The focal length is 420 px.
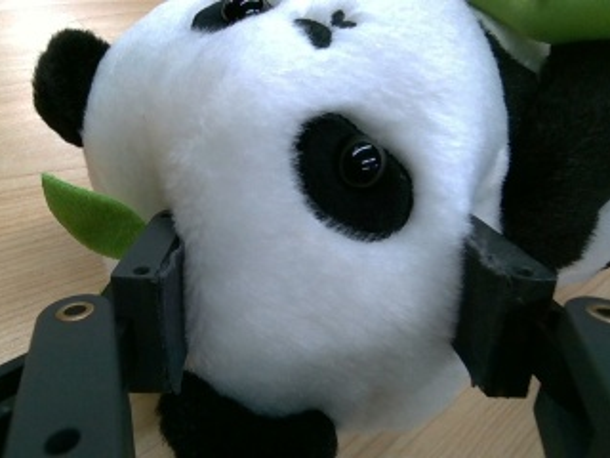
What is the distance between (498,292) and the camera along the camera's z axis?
7.3 cm

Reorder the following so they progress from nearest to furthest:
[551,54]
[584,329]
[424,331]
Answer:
[584,329] < [424,331] < [551,54]

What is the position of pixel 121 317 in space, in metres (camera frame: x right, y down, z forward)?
(-0.032, 0.015, 0.069)

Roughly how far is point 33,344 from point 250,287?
0.137 ft

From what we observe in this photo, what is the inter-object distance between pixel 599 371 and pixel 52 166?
19.0 centimetres

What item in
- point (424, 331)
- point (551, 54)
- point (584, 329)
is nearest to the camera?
point (584, 329)

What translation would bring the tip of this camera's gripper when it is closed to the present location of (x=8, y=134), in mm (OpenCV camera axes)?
(-130, -49, 57)

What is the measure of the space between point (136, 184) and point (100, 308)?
3.8 cm

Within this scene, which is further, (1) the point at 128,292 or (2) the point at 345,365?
(2) the point at 345,365

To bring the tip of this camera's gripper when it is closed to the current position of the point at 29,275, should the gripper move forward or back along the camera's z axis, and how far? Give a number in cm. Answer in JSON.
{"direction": "forward", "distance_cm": 2.3}

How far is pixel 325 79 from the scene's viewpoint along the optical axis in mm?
85

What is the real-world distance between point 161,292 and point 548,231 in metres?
0.09

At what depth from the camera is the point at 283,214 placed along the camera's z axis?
86mm

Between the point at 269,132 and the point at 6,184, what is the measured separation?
5.29 inches

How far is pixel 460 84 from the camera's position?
88 mm

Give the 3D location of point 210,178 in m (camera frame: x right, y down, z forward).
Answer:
(-0.020, -0.011, 0.088)

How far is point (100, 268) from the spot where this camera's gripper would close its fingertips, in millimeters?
84

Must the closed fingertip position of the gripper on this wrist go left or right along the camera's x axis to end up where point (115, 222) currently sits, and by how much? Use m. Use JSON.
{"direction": "left", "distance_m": 0.048}

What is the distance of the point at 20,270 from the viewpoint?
5.41 inches

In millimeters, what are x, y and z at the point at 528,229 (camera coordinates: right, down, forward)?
(56, 0, 109)

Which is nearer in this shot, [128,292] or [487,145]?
[128,292]

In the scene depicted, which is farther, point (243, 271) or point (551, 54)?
point (551, 54)

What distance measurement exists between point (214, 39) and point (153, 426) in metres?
0.11

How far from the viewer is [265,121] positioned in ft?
0.27

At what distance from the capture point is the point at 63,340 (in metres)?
0.06

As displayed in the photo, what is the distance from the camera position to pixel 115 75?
0.342ft

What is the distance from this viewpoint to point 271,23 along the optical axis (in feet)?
0.29
